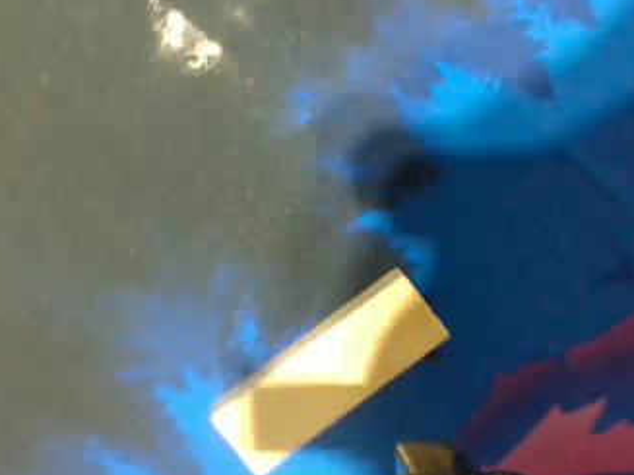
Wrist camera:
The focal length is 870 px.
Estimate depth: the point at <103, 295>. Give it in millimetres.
278 millimetres

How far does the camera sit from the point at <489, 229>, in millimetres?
282 millimetres

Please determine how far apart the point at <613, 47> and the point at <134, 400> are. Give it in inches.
7.4 inches

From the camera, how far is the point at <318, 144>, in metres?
0.274 metres

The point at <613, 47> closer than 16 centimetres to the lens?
No

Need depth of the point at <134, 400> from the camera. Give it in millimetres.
284 millimetres

